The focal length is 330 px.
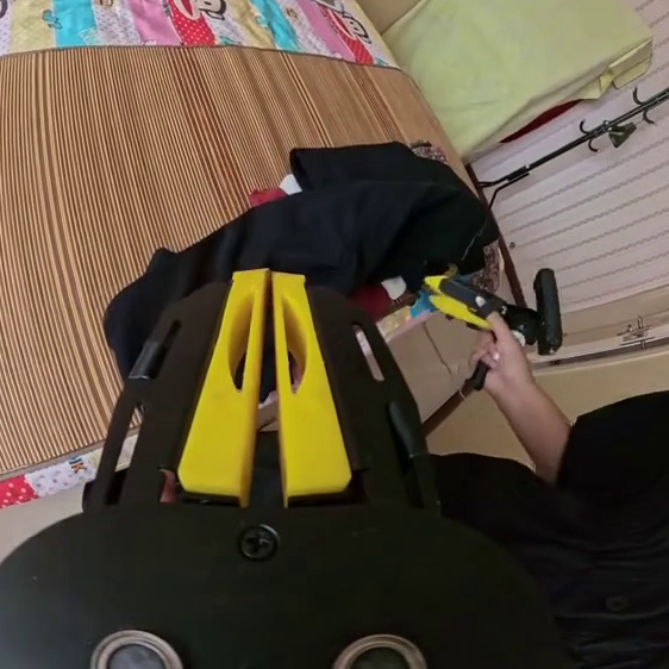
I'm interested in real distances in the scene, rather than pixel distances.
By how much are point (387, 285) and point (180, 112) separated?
565 mm

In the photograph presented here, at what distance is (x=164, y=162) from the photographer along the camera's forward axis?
513mm

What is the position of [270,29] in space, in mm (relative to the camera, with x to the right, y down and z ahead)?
(-156, -918, 724)

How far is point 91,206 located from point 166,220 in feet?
0.448

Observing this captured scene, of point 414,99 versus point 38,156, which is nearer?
point 38,156

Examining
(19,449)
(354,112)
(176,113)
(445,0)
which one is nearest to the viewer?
(19,449)

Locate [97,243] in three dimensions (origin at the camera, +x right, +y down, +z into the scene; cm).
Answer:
(-38.1, -13.8, 43.3)

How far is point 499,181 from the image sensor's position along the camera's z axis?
215.0 cm

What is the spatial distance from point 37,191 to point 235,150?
0.402m

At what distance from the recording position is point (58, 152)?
391 millimetres

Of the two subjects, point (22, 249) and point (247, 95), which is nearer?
point (22, 249)

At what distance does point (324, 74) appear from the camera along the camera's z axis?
801mm

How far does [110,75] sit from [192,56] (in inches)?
8.59

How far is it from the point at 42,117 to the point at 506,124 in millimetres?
2158

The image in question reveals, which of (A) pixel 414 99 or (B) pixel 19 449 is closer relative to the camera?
(B) pixel 19 449

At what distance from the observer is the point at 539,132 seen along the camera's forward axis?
170.2 cm

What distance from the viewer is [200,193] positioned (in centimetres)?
55.0

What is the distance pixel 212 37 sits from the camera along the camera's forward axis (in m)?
0.605

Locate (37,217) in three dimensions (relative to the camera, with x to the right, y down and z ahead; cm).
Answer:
(-47.4, -17.5, 37.2)

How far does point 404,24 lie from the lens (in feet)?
4.989

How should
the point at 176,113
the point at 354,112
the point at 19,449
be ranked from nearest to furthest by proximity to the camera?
1. the point at 19,449
2. the point at 176,113
3. the point at 354,112

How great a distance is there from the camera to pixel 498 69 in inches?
55.70

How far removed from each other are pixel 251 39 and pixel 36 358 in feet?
3.131
